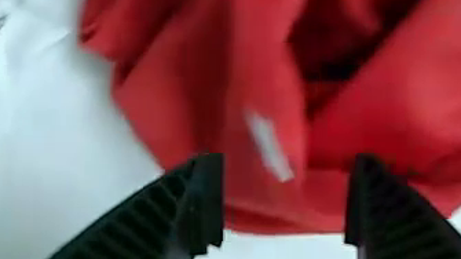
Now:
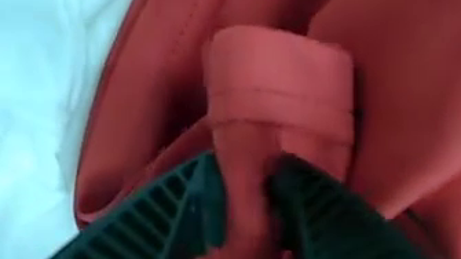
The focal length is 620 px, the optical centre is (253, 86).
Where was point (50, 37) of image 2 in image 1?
out of view
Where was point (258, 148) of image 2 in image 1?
out of view
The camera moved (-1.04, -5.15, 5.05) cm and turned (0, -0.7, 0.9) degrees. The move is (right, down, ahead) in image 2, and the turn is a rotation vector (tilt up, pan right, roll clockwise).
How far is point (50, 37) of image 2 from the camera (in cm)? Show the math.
Match in image 1: out of view, so can't triangulate
Estimated depth ~ 15.7 cm
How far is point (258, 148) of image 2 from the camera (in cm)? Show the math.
Match in image 1: out of view, so can't triangulate
Estimated depth ~ 13.4 cm
